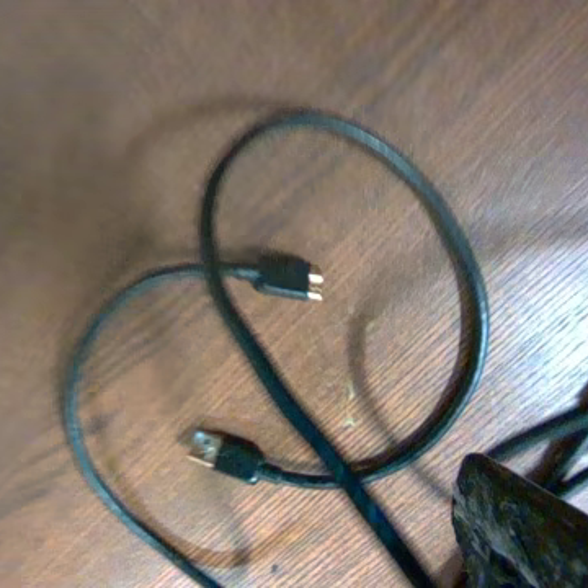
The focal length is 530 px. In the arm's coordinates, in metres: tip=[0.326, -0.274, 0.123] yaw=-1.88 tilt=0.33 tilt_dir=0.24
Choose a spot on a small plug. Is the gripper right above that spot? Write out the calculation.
Small plug: at (227, 454)
Spot straight below the gripper: (281, 328)
Error right in the image: about -0.022 m
Error up in the image: about -0.057 m
Image right, in the arm's axes = (cos(yaw), sin(yaw)) = (cos(-1.88), sin(-1.88)) = (-0.304, -0.953)
Image up, in the arm's axes = (-sin(yaw), cos(yaw)) = (0.953, -0.304)
Move = error right * image right + error up * image up = -0.022 * (-0.304, -0.953) + (-0.057) * (0.953, -0.304) = (-0.048, 0.038) m
Target = tip + move = (0.326, -0.274) + (-0.048, 0.038) = (0.278, -0.236) m
Length of the move = sqrt((-0.048)^2 + 0.038^2) = 0.061 m
Lined up (within 0.02 m)? 0.061 >= 0.02, so no
